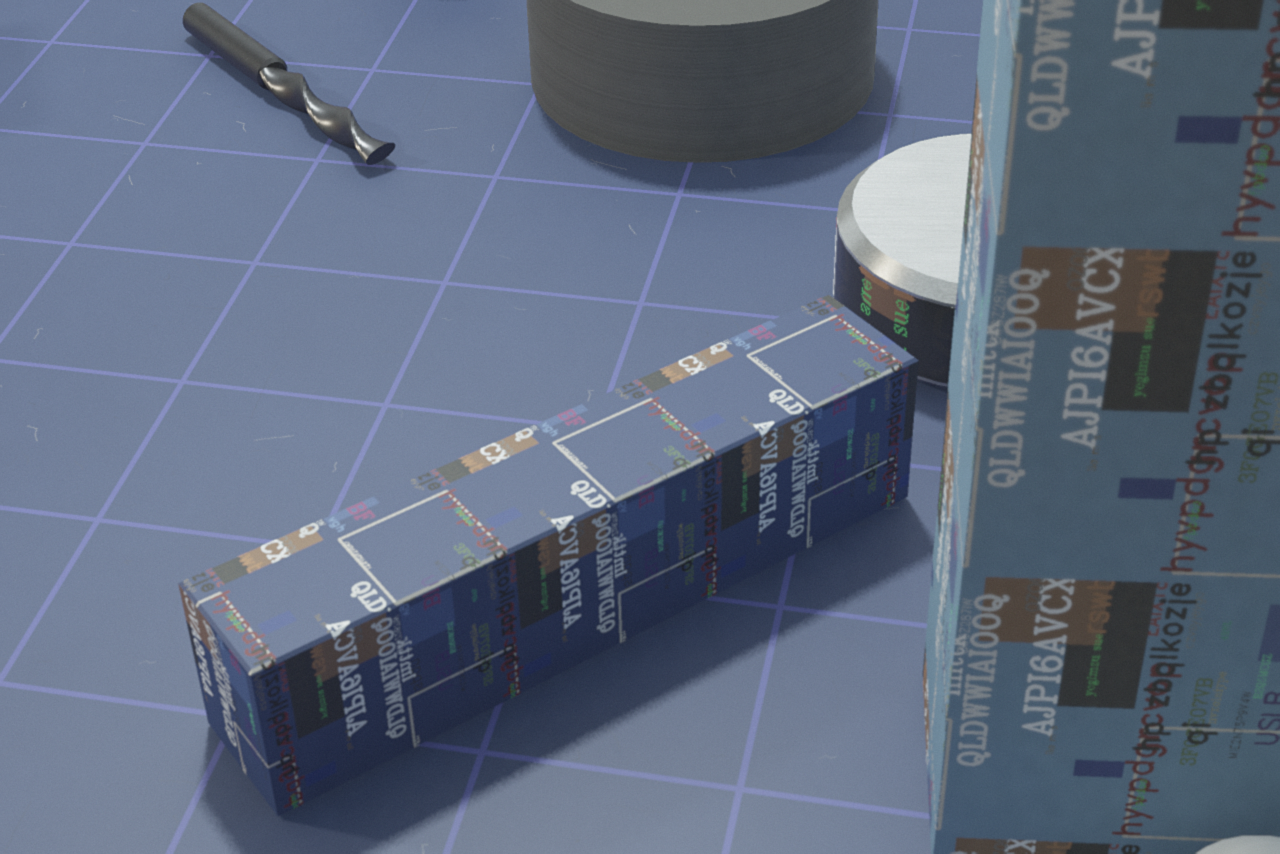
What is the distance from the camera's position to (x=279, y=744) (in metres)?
0.446

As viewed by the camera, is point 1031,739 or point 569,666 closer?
point 1031,739

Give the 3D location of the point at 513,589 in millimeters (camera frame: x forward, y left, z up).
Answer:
(464, 28, -36)

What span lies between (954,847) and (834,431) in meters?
0.110

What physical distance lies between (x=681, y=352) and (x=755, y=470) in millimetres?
99

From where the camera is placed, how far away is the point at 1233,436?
1.199ft

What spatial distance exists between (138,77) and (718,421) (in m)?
0.313

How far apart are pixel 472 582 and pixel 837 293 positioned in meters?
0.176

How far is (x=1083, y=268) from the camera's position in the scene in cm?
34.6

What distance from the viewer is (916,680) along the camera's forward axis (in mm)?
486

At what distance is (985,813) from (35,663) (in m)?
0.224

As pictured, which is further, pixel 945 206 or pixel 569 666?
pixel 945 206

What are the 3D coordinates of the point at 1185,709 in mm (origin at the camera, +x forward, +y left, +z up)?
(408, -105, -55)

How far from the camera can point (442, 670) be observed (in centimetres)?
46.4

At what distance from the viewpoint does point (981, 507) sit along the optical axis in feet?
1.246

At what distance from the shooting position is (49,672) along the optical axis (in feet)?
1.621

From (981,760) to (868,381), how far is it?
11.3 centimetres

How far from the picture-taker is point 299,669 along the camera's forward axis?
43.8 centimetres

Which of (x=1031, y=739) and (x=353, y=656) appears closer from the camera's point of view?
(x=1031, y=739)

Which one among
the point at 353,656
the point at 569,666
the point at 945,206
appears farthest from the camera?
the point at 945,206

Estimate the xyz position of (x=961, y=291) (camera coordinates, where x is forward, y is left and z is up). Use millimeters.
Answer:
(409, -62, 26)

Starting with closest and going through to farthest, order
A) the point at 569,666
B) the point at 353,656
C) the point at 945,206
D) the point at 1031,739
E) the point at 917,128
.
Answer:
the point at 1031,739, the point at 353,656, the point at 569,666, the point at 945,206, the point at 917,128

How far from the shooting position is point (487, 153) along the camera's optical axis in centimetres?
67.0
